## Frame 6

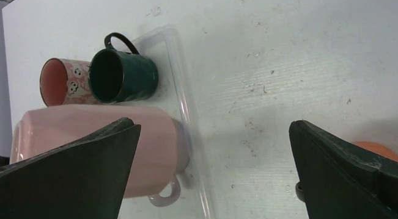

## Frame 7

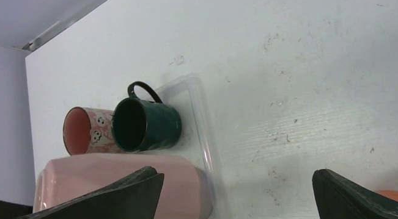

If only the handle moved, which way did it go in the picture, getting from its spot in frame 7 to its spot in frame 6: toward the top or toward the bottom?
Toward the top.
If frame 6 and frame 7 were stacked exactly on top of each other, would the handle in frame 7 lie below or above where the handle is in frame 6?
Below.
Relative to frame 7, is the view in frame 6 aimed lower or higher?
Lower.
